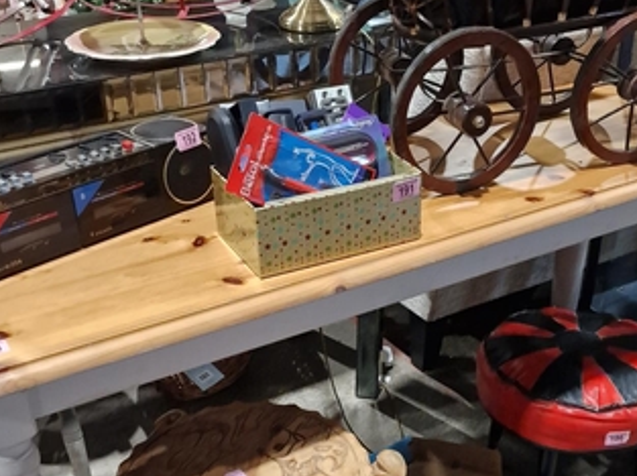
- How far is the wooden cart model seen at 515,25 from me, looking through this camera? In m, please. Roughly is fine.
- 2.10 metres
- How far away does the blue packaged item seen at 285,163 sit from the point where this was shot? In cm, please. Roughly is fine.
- 194 centimetres
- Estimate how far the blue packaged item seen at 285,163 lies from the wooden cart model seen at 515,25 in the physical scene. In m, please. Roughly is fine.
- 0.44 metres
